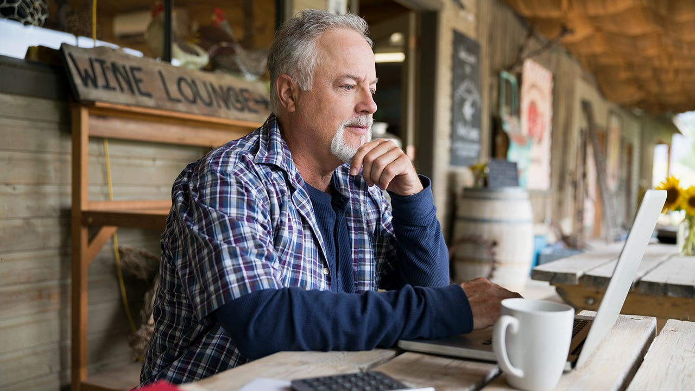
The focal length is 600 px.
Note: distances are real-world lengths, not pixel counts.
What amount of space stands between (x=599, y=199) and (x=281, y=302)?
11.0 meters

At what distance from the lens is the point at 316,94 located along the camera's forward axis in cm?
143

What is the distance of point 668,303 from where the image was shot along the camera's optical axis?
7.43 feet

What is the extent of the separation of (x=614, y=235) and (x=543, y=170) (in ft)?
9.14

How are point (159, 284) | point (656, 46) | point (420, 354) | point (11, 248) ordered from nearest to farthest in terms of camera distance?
1. point (420, 354)
2. point (159, 284)
3. point (11, 248)
4. point (656, 46)

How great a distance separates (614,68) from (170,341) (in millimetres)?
9292

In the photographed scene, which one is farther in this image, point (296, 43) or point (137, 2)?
point (137, 2)

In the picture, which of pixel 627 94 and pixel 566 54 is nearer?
pixel 566 54

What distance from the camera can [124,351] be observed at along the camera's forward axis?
100 inches

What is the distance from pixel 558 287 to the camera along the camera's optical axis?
8.14ft

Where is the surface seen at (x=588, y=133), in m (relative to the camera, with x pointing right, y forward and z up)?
(3.71, 9.26, 0.96)

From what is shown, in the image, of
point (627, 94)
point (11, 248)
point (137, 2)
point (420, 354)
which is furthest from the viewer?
point (627, 94)

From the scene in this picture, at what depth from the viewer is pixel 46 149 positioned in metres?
2.20

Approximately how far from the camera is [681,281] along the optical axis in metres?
2.01

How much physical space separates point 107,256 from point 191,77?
2.78 feet

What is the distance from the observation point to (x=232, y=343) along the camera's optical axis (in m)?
1.13

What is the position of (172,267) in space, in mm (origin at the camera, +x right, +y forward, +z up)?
(-361, 1240, -149)

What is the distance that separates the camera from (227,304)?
98cm

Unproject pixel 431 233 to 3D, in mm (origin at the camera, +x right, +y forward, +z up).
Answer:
(204, 1452, -91)

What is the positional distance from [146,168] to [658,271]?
2.10 metres

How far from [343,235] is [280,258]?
28 cm

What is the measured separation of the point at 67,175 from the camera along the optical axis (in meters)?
2.27

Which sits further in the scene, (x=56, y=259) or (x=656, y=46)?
(x=656, y=46)
